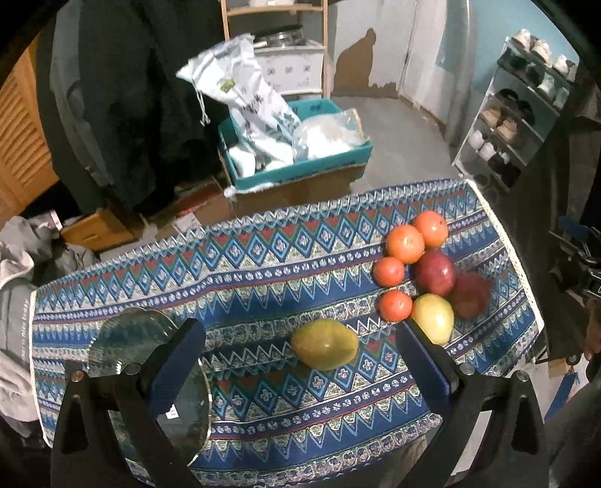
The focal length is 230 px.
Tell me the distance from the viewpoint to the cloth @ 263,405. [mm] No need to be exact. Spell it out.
two hundred thirty-six millimetres
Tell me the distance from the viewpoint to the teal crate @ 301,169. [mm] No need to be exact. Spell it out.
four hundred eighty-eight millimetres
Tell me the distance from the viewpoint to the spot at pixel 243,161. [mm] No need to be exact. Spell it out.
five hundred twenty-two millimetres
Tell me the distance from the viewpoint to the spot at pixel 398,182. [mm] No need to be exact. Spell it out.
nine hundred fifty-two millimetres
